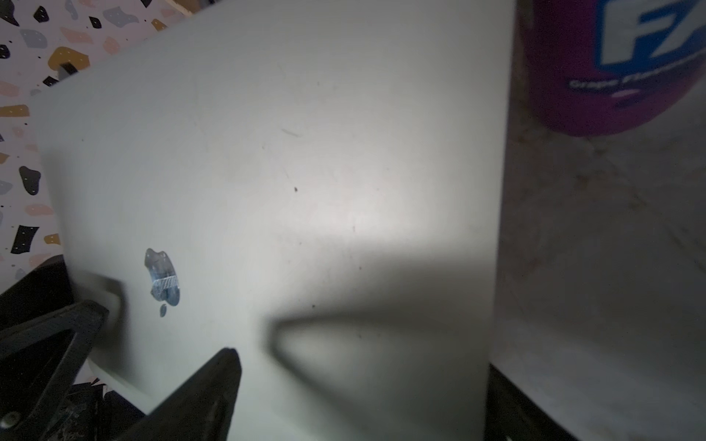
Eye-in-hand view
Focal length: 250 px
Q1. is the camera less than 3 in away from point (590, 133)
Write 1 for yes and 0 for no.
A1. 0

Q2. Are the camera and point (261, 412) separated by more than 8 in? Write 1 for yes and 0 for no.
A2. 0

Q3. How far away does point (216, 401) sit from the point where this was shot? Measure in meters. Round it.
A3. 0.08 m

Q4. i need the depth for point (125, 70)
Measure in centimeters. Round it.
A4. 11 cm

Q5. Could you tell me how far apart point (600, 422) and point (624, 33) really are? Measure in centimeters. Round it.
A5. 16 cm

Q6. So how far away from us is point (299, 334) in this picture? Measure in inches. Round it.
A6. 4 in

